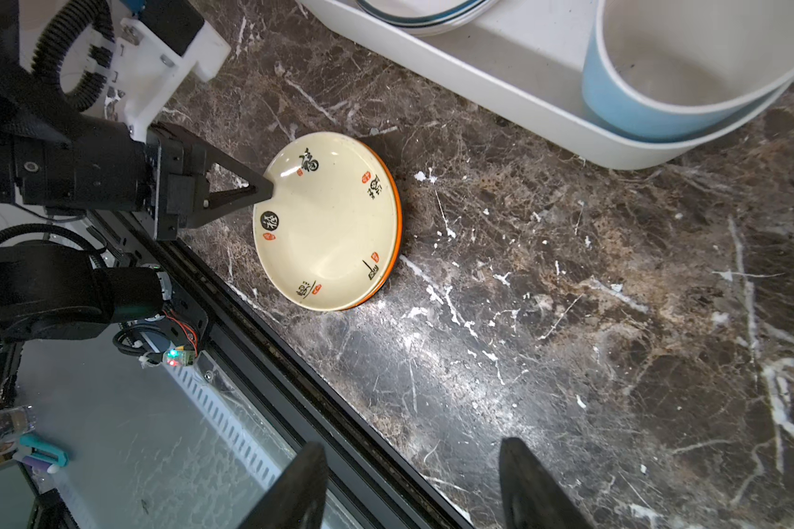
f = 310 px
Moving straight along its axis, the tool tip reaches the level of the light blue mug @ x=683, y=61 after 0.174 meters.
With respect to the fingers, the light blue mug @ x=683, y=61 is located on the right.
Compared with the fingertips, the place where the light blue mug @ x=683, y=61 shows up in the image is higher.
